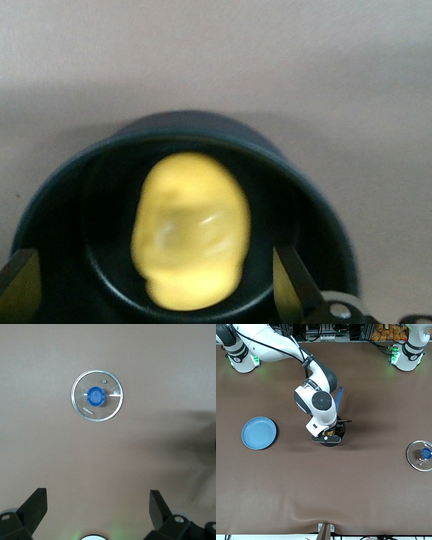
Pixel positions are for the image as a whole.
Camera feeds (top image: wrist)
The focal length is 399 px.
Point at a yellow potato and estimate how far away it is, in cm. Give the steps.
Pixel: (191, 232)
Endpoints: (176, 310), (206, 157)
Apparent span = √((206 - 176)² + (310 - 157)²) = 156 px
Physical span ≈ 9.4 cm
Depth = focal length × physical span / apparent span = 399 × 9.4 / 156 = 24.0 cm
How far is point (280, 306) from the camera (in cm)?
13.7
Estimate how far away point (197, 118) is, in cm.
25.2
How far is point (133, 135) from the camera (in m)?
0.203
